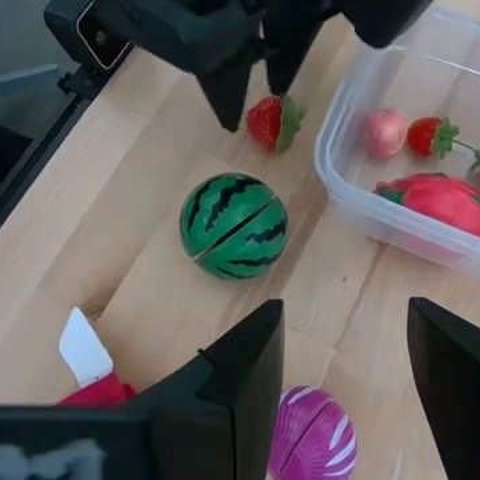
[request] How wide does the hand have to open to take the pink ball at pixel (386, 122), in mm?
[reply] 27 millimetres
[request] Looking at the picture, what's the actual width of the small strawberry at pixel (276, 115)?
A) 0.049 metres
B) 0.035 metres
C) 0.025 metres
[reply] B
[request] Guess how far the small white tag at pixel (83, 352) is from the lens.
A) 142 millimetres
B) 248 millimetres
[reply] B
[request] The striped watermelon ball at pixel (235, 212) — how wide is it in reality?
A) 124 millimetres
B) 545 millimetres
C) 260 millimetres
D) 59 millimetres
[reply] D
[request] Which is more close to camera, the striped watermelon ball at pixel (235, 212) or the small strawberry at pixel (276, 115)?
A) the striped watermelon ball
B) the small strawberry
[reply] A
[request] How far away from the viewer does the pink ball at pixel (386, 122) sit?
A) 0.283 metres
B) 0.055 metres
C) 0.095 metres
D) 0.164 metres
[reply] A
